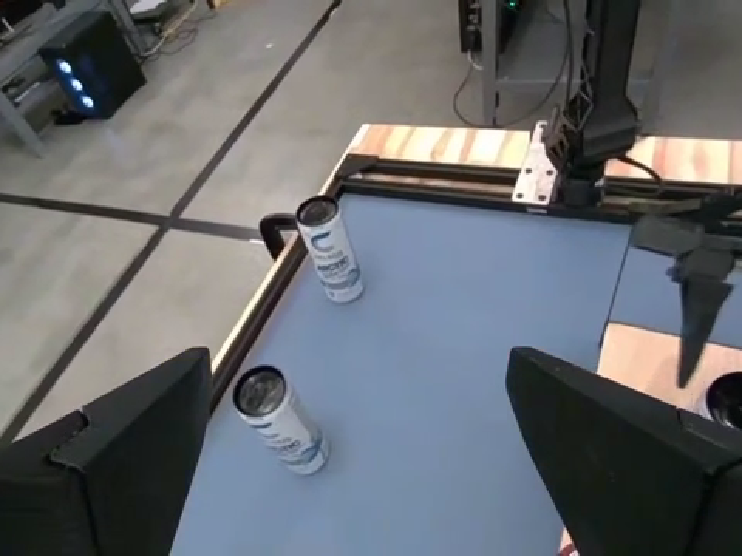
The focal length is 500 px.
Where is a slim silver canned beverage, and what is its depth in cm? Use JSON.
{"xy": [266, 402], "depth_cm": 46.9}
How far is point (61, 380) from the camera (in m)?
1.899
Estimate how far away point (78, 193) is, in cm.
273.7
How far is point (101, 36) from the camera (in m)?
3.025
